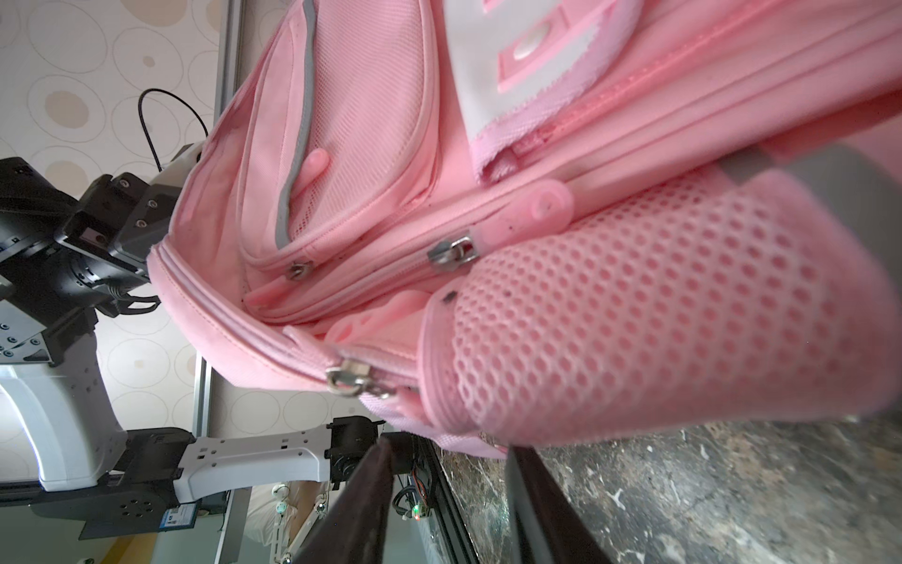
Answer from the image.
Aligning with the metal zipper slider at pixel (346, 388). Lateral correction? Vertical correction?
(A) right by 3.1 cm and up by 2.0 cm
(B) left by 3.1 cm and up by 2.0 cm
(B)
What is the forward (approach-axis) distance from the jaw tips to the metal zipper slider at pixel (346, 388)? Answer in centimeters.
0.7 cm
